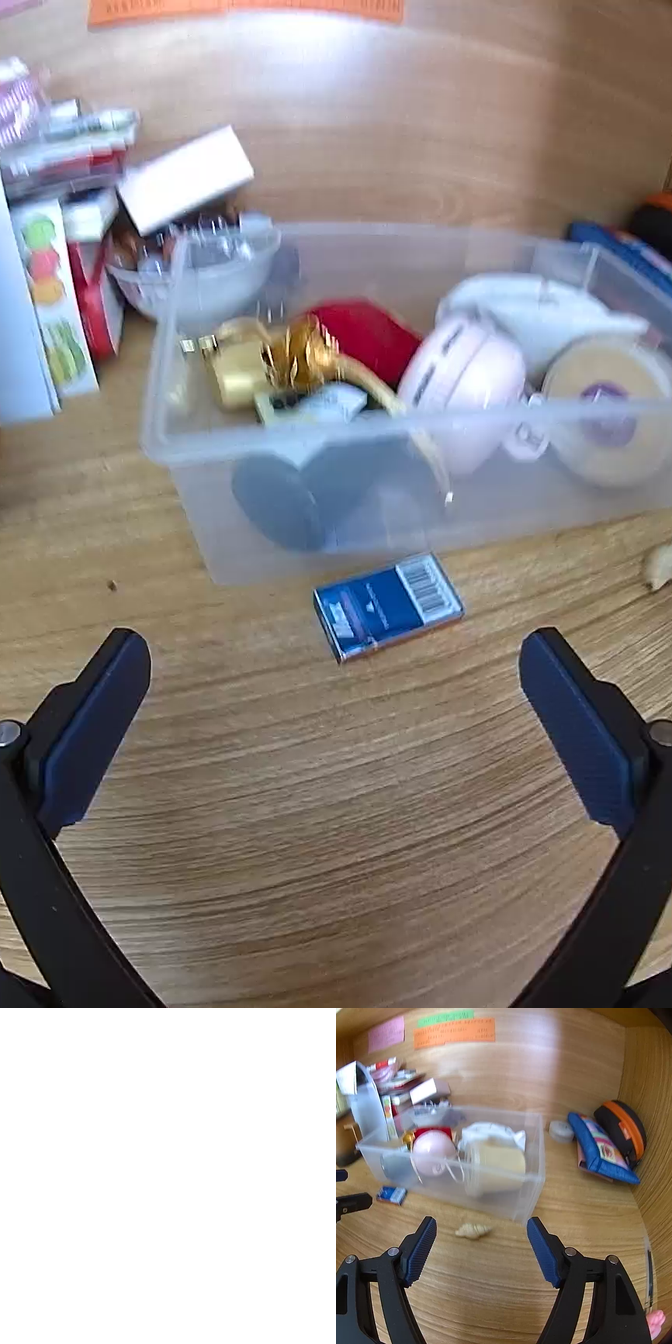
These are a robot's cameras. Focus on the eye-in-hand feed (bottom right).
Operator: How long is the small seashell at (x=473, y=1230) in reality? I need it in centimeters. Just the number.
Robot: 3.5
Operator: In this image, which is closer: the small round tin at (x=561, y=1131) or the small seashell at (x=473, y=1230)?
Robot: small seashell
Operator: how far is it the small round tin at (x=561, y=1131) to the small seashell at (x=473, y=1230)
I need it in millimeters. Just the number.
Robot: 291
